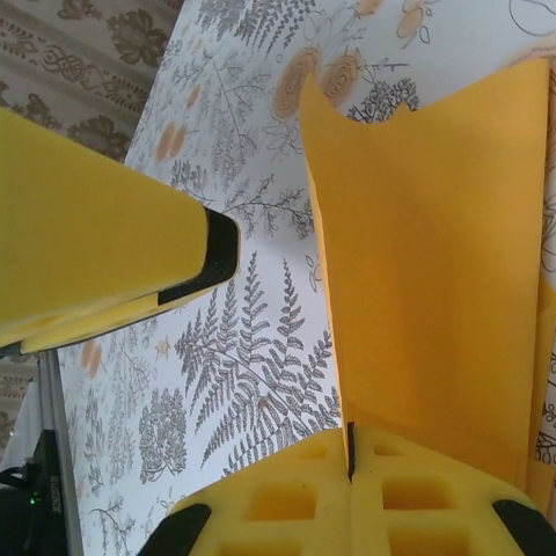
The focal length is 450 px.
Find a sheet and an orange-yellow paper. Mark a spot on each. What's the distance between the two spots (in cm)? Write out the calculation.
Sheet: at (183, 396), depth ≈ 24.1 cm
Orange-yellow paper: at (428, 196), depth ≈ 13.5 cm
Gap in the image plane ≈ 14.2 cm
Depth gap = 24.1 - 13.5 = 10.6 cm
Distance = sqrt(gap in the image plane^2 + depth gap^2) = sqrt(14.2^2 + 10.6^2) = 17.7 cm
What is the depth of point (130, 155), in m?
0.504
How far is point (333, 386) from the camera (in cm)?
15.4
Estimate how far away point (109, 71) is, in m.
0.563
